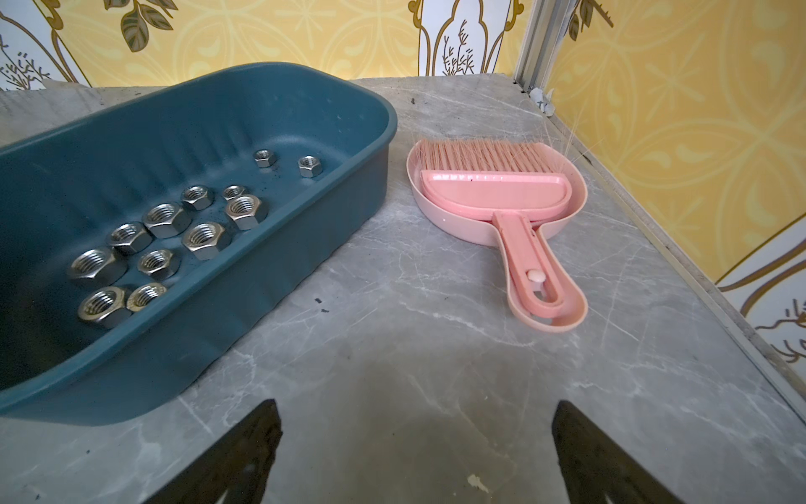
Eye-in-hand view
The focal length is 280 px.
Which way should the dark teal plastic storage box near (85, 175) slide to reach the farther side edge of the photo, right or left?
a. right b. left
a. right
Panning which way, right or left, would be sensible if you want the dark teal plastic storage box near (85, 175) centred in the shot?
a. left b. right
a. left
